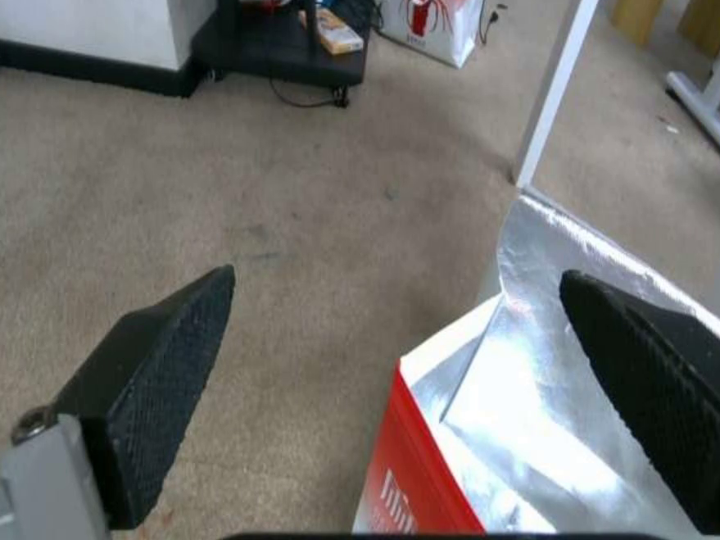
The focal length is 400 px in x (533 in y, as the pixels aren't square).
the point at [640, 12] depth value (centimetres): 159.1
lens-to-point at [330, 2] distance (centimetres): 115.0
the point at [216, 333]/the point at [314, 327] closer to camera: point at [216, 333]
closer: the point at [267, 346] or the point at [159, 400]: point at [159, 400]
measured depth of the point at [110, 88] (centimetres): 91.9
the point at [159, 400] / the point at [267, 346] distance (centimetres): 51.1
